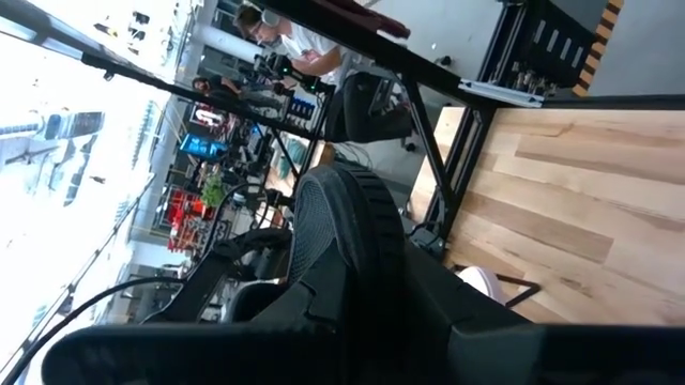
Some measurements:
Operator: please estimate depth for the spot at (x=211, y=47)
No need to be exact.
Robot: About 4.8 m
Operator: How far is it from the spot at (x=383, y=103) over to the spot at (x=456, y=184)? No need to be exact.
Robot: About 1.6 m
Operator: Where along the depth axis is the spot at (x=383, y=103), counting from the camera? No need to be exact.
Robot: About 2.3 m
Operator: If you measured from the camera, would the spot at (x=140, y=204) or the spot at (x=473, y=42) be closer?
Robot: The spot at (x=473, y=42)
